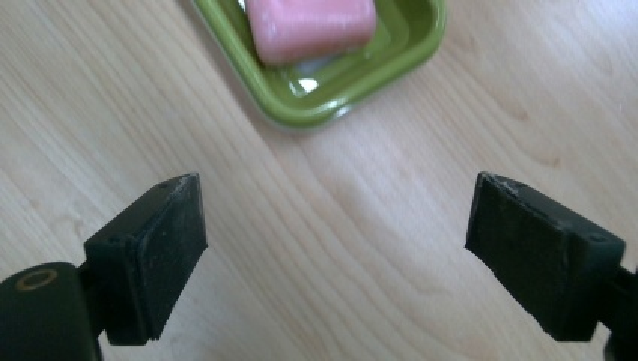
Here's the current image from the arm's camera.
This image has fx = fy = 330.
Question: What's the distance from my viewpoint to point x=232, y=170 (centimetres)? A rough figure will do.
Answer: 16 centimetres

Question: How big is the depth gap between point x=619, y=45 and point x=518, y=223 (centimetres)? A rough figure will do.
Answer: 11 centimetres

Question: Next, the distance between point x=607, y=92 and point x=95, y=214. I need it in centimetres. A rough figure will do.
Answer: 28 centimetres

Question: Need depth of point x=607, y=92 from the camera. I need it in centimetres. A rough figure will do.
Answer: 18 centimetres

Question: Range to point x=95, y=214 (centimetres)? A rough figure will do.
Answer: 16 centimetres

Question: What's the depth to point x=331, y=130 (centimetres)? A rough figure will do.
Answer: 17 centimetres

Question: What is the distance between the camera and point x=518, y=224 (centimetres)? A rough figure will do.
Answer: 7 centimetres

